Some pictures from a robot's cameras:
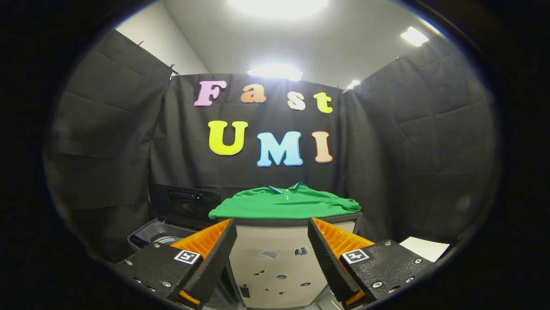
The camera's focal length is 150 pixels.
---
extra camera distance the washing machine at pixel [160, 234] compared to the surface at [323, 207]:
7.2 centimeters
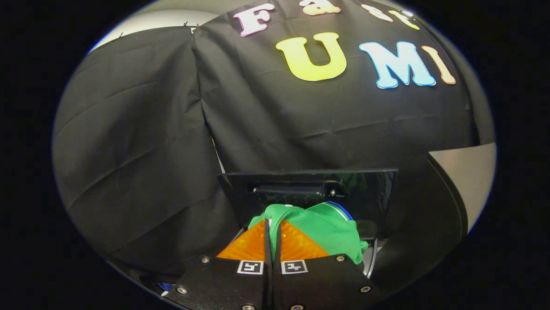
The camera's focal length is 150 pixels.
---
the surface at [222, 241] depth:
69.9 centimeters
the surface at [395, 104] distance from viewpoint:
50.6 centimeters
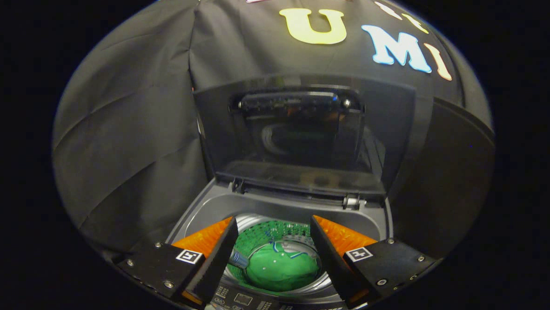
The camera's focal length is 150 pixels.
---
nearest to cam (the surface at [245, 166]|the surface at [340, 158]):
the surface at [340, 158]
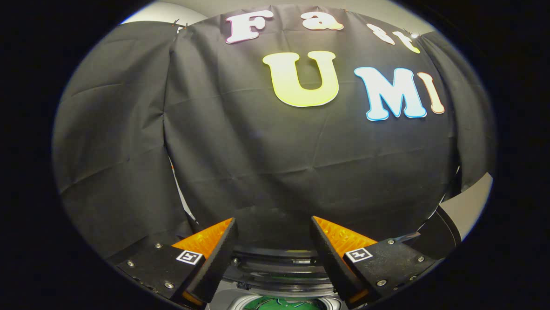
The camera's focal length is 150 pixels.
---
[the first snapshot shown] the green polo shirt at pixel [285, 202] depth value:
46.7 centimeters
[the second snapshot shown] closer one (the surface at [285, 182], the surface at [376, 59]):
the surface at [285, 182]
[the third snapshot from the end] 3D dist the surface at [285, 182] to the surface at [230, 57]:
81.9 centimeters
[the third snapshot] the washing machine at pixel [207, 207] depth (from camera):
29.0 centimeters
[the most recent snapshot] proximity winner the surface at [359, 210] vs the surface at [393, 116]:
the surface at [393, 116]
